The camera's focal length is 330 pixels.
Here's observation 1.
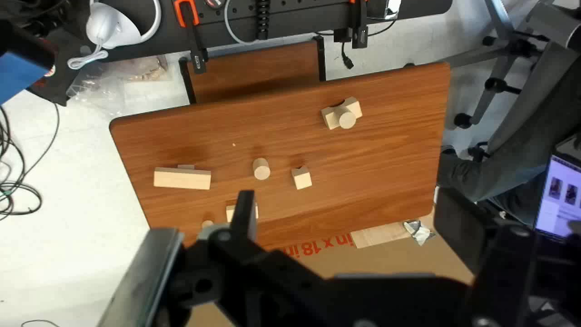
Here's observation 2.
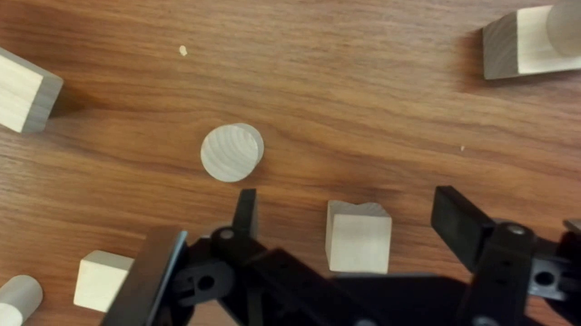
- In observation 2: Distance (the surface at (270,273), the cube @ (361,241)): 10 cm
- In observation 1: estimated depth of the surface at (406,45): 137 cm
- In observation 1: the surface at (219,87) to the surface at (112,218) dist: 91 cm
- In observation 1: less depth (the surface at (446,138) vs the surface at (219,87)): the surface at (219,87)
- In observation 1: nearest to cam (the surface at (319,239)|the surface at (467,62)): the surface at (319,239)
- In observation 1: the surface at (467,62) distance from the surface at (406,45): 25 cm
